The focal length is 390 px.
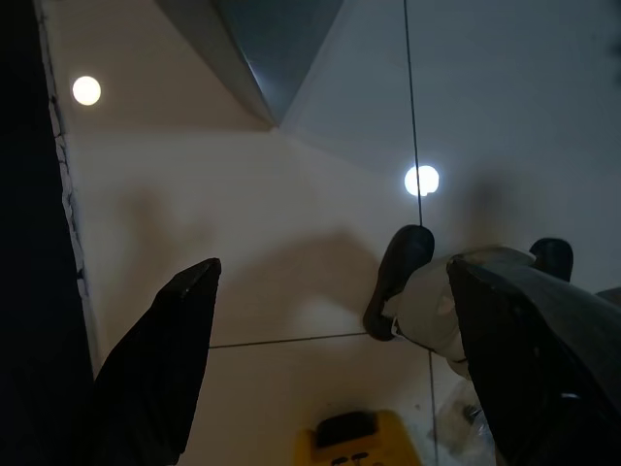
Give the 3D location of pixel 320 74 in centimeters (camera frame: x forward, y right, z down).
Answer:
(58.5, 1.2, -24.3)

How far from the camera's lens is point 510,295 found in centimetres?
8.3

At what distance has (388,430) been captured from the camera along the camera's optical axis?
581mm

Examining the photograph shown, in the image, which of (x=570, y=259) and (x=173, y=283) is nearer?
(x=173, y=283)

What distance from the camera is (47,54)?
562mm

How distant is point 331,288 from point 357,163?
200 mm

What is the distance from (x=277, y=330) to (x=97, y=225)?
323 millimetres

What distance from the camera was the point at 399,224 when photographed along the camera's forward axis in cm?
60.6

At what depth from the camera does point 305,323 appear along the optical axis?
0.619m

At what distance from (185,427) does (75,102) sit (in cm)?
64.0

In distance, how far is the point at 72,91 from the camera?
0.566 meters

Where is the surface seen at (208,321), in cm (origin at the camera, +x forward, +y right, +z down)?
(10.1, -2.7, 2.3)

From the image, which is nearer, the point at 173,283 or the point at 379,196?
the point at 173,283

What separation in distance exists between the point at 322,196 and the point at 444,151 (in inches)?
7.85

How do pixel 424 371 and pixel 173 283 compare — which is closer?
pixel 173 283

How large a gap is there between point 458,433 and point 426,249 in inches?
12.18

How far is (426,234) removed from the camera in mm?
590

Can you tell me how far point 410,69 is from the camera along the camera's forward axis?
0.583m

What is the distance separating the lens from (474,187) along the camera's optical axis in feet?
1.952

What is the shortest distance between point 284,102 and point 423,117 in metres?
0.213

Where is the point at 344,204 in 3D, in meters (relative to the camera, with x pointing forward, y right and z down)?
(0.606, 0.050, -0.047)
